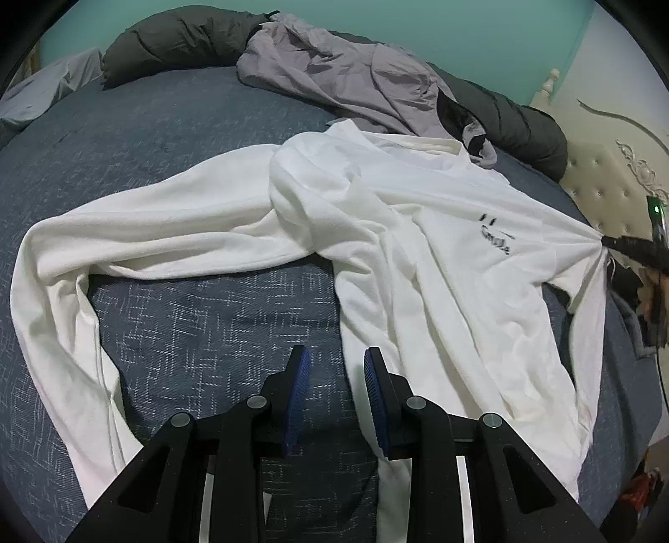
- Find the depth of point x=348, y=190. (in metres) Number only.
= 0.192
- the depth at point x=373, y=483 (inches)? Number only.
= 4.6
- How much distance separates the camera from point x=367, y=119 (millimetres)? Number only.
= 379
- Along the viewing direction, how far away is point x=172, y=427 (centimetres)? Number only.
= 6.1
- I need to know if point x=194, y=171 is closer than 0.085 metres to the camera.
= no
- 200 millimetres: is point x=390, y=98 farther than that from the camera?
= yes
